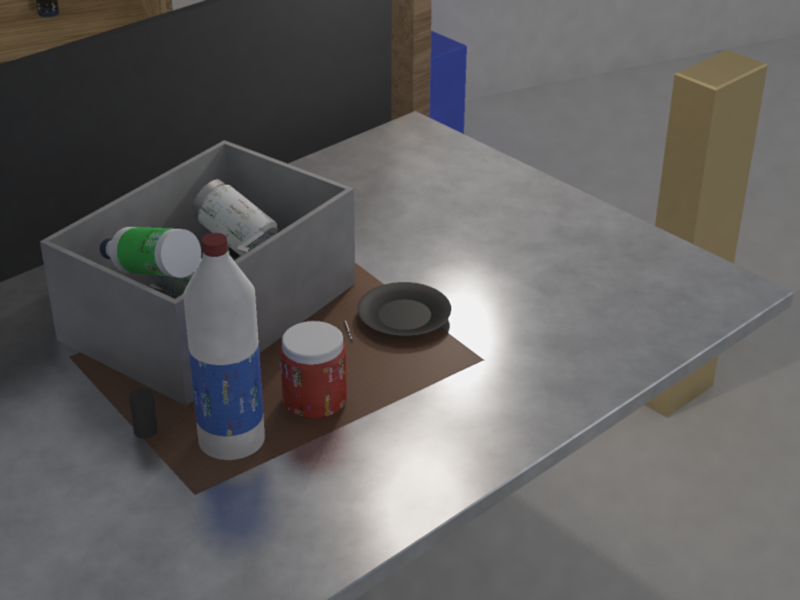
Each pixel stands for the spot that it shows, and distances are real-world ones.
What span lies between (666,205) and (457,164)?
0.737 metres

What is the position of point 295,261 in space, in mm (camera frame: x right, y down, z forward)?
(-151, -56, 1945)

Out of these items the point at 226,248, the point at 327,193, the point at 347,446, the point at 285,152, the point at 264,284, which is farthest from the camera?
the point at 285,152

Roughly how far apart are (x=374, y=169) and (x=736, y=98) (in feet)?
2.896

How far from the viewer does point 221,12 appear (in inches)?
89.74

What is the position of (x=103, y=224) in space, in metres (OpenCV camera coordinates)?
(-0.432, -0.110, 1.959)

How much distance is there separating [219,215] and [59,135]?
1.122 ft

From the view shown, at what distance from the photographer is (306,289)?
1.993 meters

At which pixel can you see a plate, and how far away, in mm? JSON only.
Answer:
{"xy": [404, 308], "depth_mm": 2037}

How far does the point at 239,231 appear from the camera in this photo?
200.1 centimetres

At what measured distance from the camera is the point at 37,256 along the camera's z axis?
2.229 metres

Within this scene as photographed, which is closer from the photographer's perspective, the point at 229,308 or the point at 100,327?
the point at 229,308

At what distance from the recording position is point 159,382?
186.0 centimetres

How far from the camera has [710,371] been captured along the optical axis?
329.8 centimetres

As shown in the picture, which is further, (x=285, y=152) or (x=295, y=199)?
(x=285, y=152)

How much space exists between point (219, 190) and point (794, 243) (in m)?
2.360

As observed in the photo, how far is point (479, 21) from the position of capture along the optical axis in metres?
4.544

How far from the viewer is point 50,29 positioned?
3.422 meters

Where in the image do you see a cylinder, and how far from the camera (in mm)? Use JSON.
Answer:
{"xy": [143, 413], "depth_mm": 1765}
